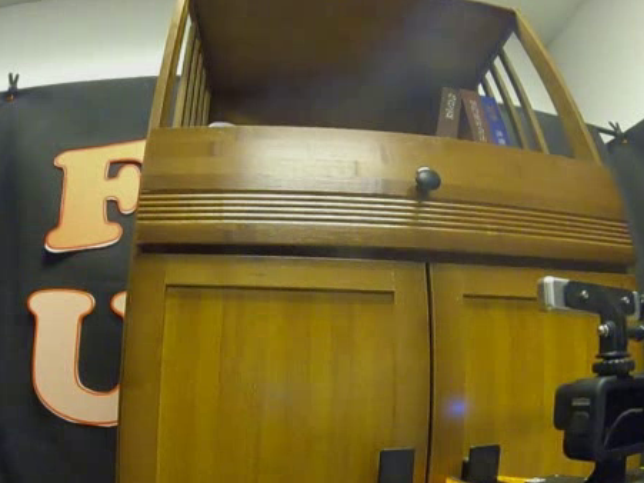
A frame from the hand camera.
- So how far away from us is the point at column 34, row 460 in this picture?
- 29.1 inches
- Which one is closer to the lens, the point at column 444, row 275 or the point at column 30, row 277, in this image?
- The point at column 444, row 275
- Which one is deeper in the image, the point at column 142, row 115 or the point at column 364, row 289?
- The point at column 142, row 115
